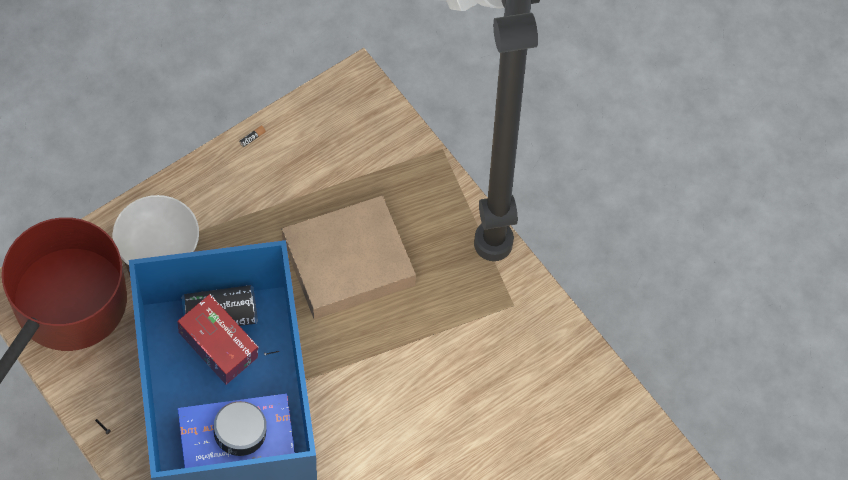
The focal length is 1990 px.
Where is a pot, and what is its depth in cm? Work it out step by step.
Location: (63, 286)
Opposite edges: (63, 350), (64, 217)
Apparent span = sqrt((64 - 63)^2 + (350 - 217)^2) = 133 px
Real span: about 22.5 cm
Distance from the camera = focal length * real span / apparent span = 1990 * 22.5 / 133 = 336.7 cm
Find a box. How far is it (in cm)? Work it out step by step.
Location: (348, 257)
Opposite edges: (296, 274), (400, 239)
Apparent span = sqrt((400 - 296)^2 + (274 - 239)^2) = 110 px
Real span: about 19.1 cm
Distance from the camera = focal length * real span / apparent span = 1990 * 19.1 / 110 = 345.5 cm
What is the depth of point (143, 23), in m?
4.41
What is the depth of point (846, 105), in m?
4.38
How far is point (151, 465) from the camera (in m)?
3.13
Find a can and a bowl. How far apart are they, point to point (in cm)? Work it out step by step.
Can: at (240, 428), depth: about 320.8 cm
Bowl: at (155, 228), depth: about 348.9 cm
Difference in the image plane: about 36.8 cm
Depth difference = 348.9 - 320.8 = 28.1 cm
Total distance = sqrt(difference in the image plane^2 + depth difference^2) = sqrt(36.8^2 + 28.1^2) = 46.3 cm
